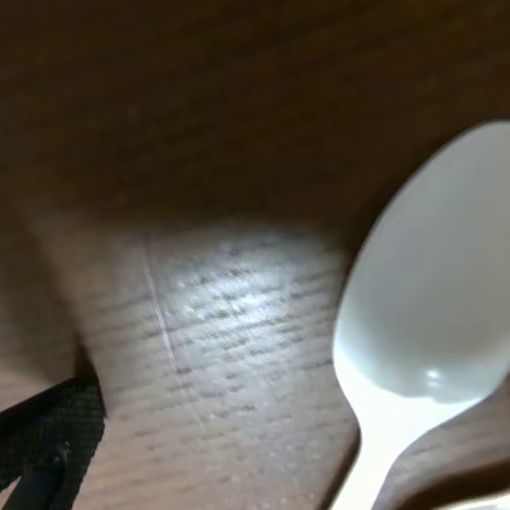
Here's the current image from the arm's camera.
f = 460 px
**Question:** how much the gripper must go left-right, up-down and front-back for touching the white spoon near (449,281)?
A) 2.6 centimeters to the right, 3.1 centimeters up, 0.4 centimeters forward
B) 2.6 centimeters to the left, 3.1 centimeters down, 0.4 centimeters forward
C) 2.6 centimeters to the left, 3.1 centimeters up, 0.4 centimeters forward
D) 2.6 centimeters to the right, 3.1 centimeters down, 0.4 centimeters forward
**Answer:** A

